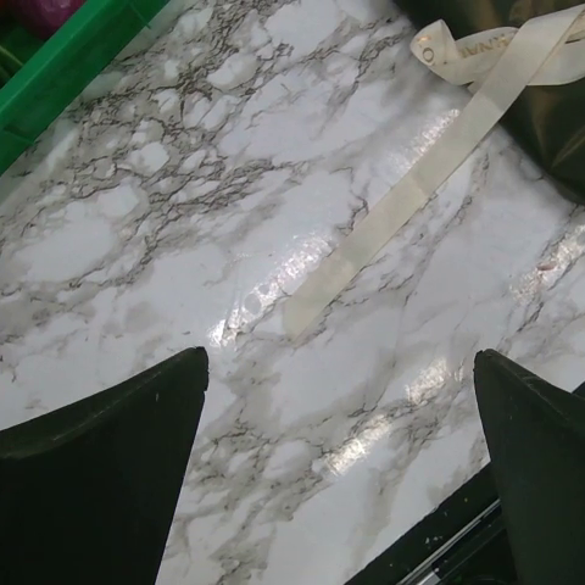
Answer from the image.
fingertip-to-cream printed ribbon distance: 28 centimetres.
